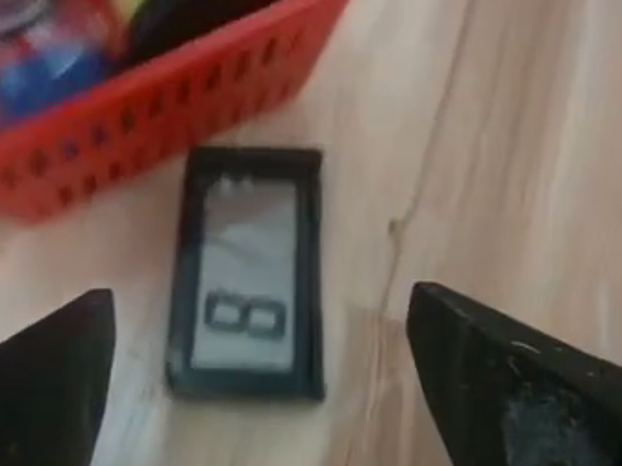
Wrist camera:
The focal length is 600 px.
Depth of point <434, 21> from the viewer?
[A] 18.8 cm
[B] 38.0 cm
Answer: [A] 18.8 cm
Identify whichever of the black rectangle at <250, 294> and point <461, 437> lies farther from the camera.
[A] point <461, 437>
[B] the black rectangle at <250, 294>
Answer: [B] the black rectangle at <250, 294>
what's the gap in depth from point <367, 457> to point <422, 54>
[A] 4.1 cm
[B] 2.0 cm
Answer: [A] 4.1 cm
